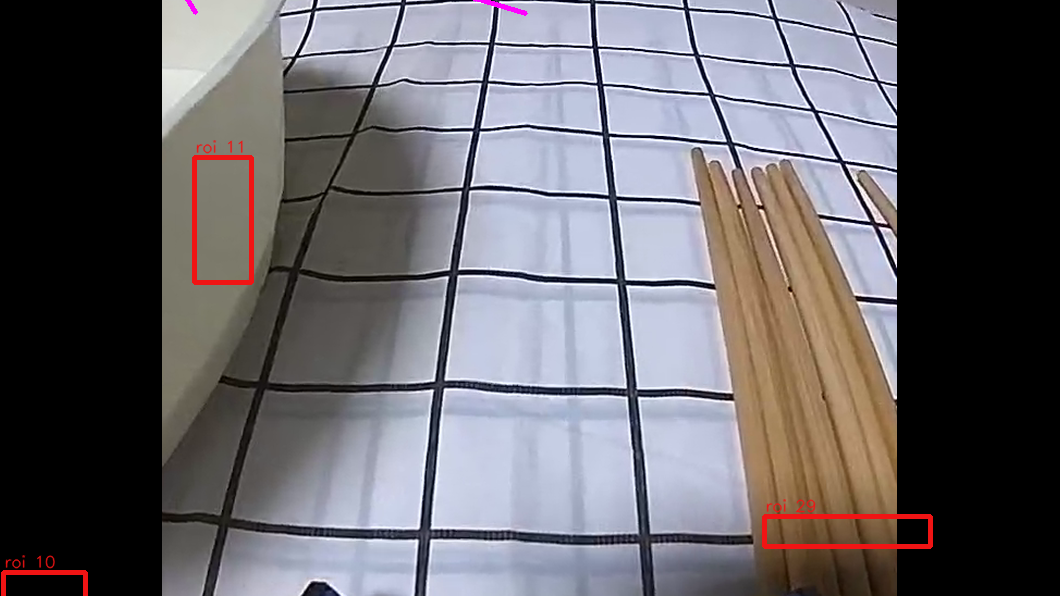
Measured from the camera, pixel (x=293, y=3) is 0.314 m away.
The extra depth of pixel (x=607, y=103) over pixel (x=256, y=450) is 0.110 m.
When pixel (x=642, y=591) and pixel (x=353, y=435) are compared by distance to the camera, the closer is pixel (x=642, y=591).
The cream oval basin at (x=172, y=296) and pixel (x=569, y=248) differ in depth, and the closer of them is the cream oval basin at (x=172, y=296).
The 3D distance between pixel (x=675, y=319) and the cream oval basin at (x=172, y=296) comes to 0.124 m.
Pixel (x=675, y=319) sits 0.176 m from the camera.
